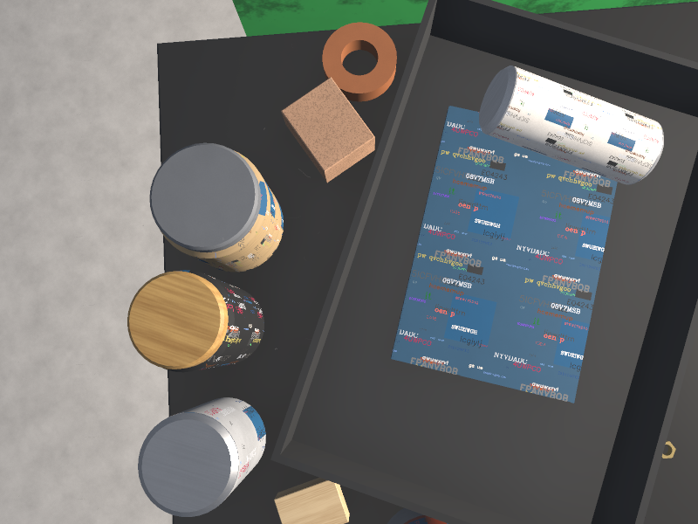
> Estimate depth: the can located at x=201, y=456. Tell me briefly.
0.415 metres or so.
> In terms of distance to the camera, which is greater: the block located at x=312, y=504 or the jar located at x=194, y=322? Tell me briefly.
I think the block.
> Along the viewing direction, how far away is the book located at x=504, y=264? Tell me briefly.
Approximately 0.530 metres.
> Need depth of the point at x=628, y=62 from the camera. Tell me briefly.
It's about 0.507 metres away.
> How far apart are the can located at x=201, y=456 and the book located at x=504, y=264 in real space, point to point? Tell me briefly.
They're about 0.280 metres apart.
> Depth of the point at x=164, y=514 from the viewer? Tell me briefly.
1.404 metres, roughly.
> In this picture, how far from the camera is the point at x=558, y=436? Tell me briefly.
0.525 metres or so.
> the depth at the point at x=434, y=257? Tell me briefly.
Approximately 0.532 metres.
